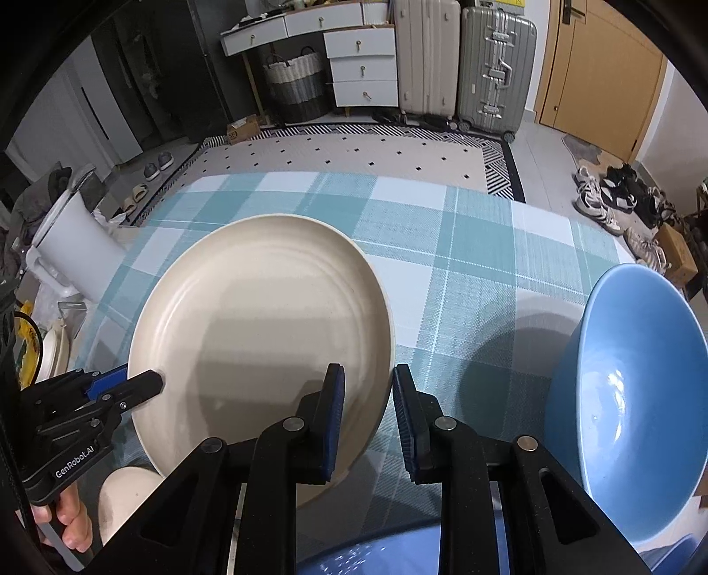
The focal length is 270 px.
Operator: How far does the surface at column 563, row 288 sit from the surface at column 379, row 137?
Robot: 1281 millimeters.
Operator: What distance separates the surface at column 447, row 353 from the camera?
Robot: 189 millimeters.
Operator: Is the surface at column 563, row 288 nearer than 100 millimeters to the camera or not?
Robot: Nope.
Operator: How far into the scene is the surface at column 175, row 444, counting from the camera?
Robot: 132 millimeters.
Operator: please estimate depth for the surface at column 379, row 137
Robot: 1178 millimeters.
